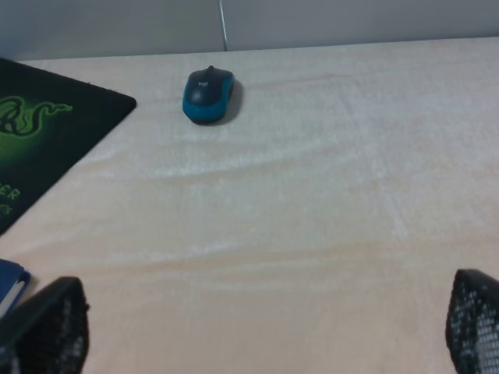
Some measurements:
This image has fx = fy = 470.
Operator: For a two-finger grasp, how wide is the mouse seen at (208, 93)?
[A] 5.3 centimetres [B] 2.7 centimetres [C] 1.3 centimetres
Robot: [A]
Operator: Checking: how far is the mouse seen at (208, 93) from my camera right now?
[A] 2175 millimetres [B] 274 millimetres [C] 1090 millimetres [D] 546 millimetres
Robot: [D]
